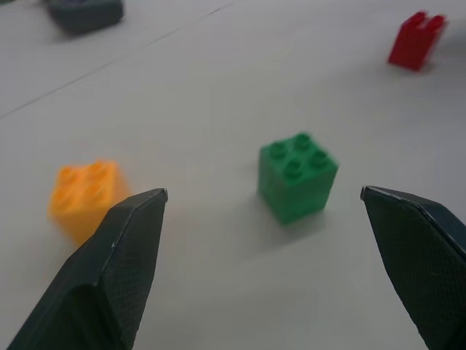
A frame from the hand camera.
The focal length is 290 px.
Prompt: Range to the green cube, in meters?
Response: Roughly 0.138 m from the viewpoint.

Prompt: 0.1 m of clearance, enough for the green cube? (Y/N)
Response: Y

